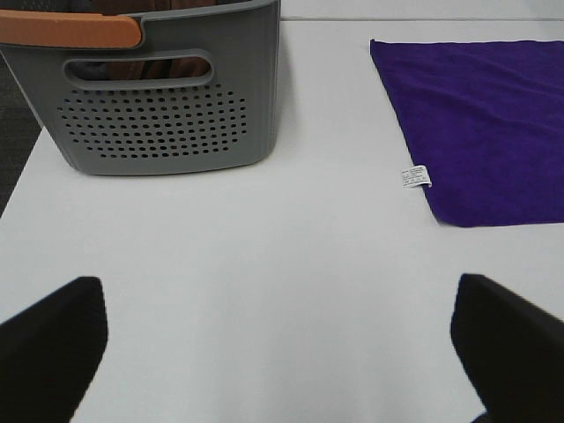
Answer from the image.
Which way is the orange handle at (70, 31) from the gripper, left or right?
left

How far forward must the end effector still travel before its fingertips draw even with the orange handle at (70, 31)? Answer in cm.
24.0

